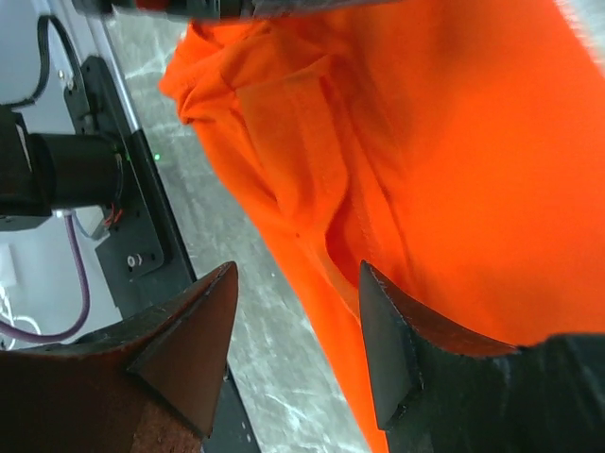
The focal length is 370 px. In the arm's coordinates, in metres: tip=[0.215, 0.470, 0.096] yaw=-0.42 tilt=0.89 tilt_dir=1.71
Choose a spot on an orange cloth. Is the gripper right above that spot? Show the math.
Orange cloth: at (417, 137)
Going straight down, the gripper lands at: (361, 245)
Error right in the image: about 0.026 m
Error up in the image: about 0.055 m
Image right, in the arm's axes = (cos(yaw), sin(yaw)) = (cos(-0.42), sin(-0.42)) = (0.913, -0.408)
Image up, in the arm's axes = (-sin(yaw), cos(yaw)) = (0.408, 0.913)
Move = error right * image right + error up * image up = 0.026 * (0.913, -0.408) + 0.055 * (0.408, 0.913) = (0.046, 0.040) m
Goal = tip + move = (0.215, 0.470) + (0.046, 0.040) = (0.261, 0.510) m
Length of the move = sqrt(0.046^2 + 0.040^2) = 0.061 m
Lined up (within 0.02 m)? 0.061 >= 0.02, so no
